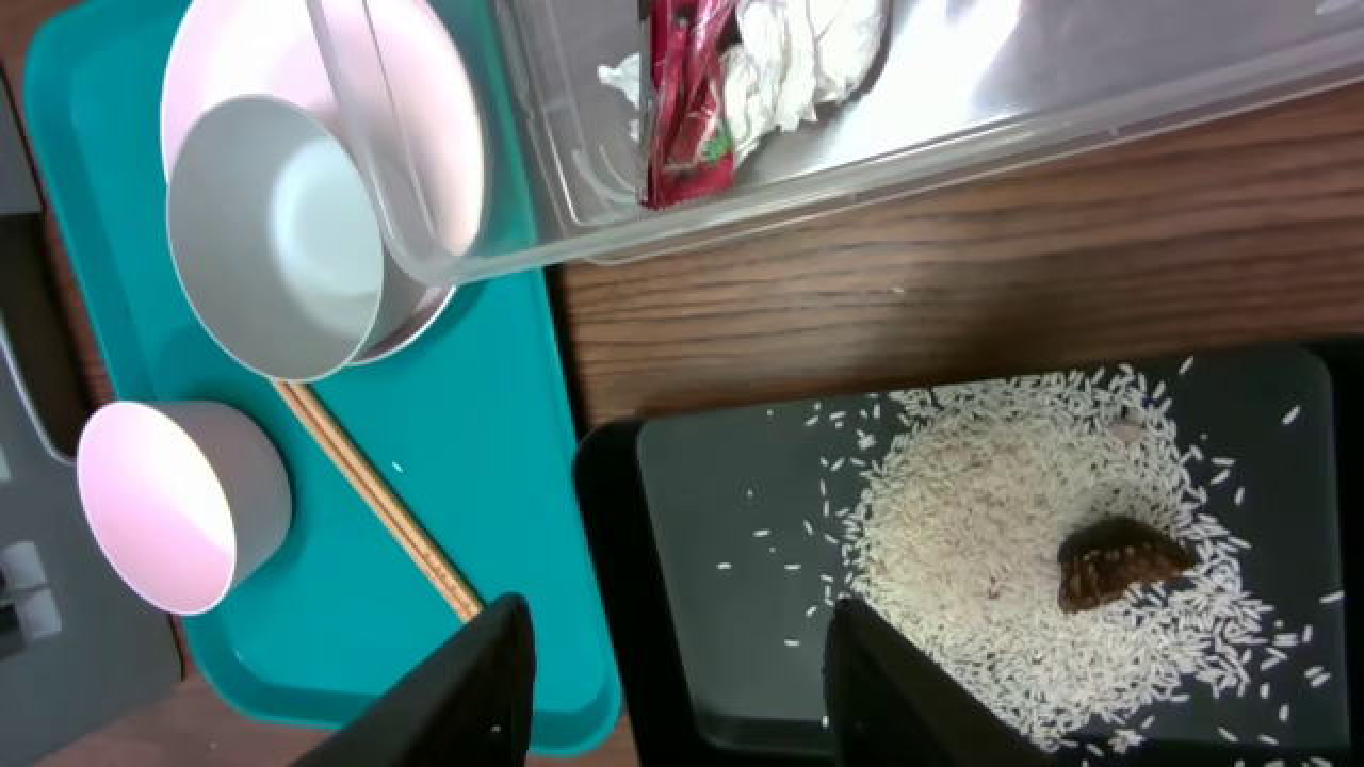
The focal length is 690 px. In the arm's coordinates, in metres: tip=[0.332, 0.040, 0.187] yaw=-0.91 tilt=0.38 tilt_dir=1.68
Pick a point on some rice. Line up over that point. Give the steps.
Rice: pixel (1002, 531)
Going straight down, the gripper lands at: (836, 361)
Offset right in the picture ≈ 0.067 m
Offset up in the picture ≈ -0.060 m
Picture right, in the arm's axes = (cos(yaw), sin(yaw)) = (cos(-0.91), sin(-0.91)) = (0.614, -0.790)
Picture up, in the arm's axes = (-sin(yaw), cos(yaw)) = (0.790, 0.614)
Move = offset right × picture right + offset up × picture up = 0.067 × (0.614, -0.790) + (-0.060) × (0.790, 0.614) = (-0.006, -0.090) m
New position = tip + move = (0.332, 0.040) + (-0.006, -0.090) = (0.326, -0.050) m
Distance to move = √((-0.006)² + (-0.090)²) = 0.090 m
Lined up before moving (within 0.02 m)? 0.090 ≥ 0.02, so no
